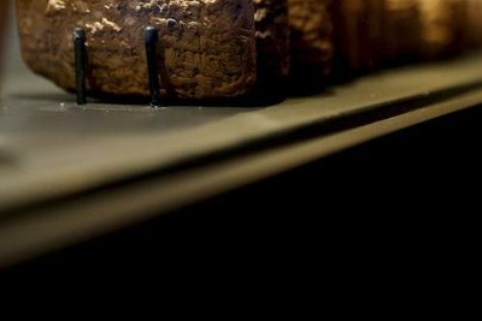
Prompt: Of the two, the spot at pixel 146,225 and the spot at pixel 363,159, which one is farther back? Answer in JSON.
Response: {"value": "spot at pixel 363,159"}

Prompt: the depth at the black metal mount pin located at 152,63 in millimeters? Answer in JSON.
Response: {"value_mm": 279}

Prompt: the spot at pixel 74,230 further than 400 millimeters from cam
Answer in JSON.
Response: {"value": false}

